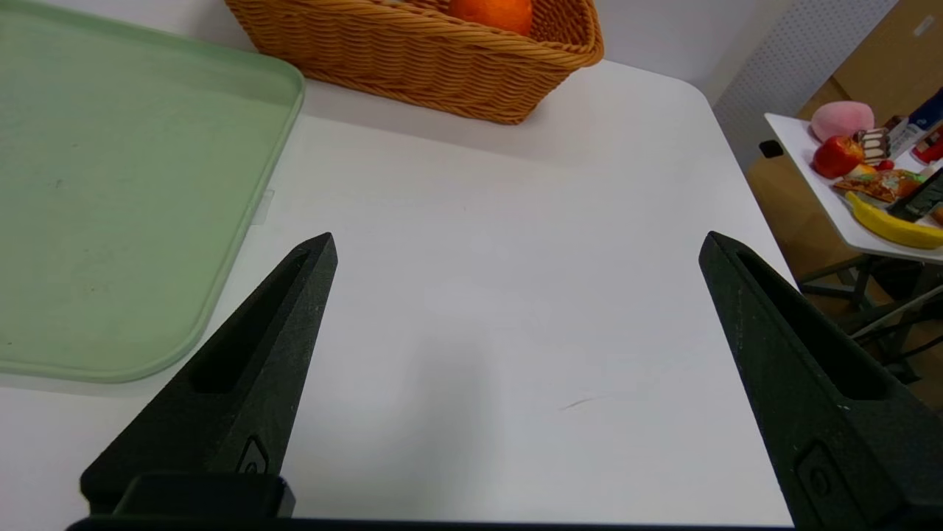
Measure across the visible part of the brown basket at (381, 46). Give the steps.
Real span ~ 23.8 cm
Opposite edges: (289, 61), (596, 61)
Span in the image = 596 - 289 = 307 px
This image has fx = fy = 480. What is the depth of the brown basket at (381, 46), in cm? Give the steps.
Distance from the camera = focal length * real span / span in the image = 480 * 23.8 / 307 = 37.2 cm
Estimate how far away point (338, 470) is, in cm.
21.7
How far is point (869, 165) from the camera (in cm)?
99.0
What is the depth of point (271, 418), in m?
0.090
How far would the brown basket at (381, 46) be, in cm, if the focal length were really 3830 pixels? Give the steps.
Distance from the camera = focal length * real span / span in the image = 3830 * 23.8 / 307 = 296.9 cm
